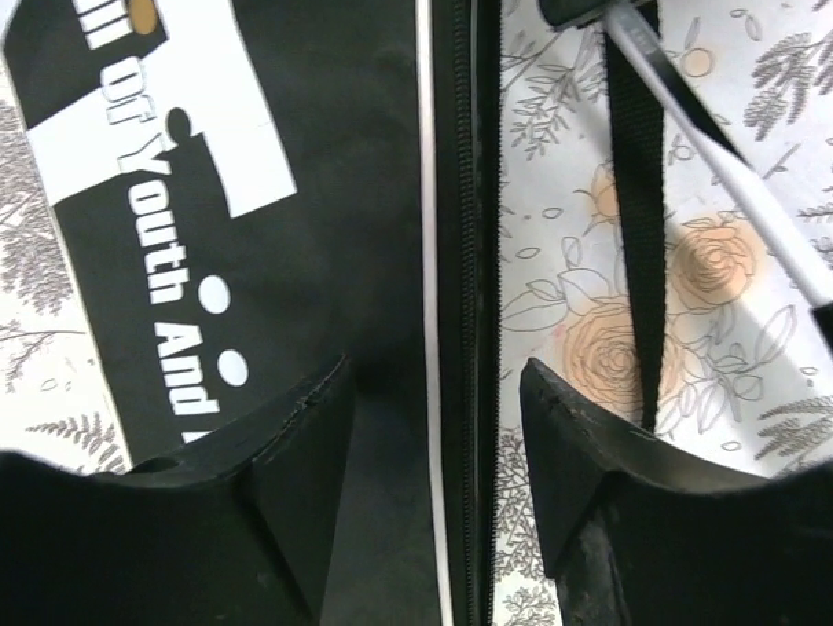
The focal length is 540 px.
Side of the black cover at [316, 172] with respect to the end effector: left or right? Left.
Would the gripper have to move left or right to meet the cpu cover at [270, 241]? Not in the image.
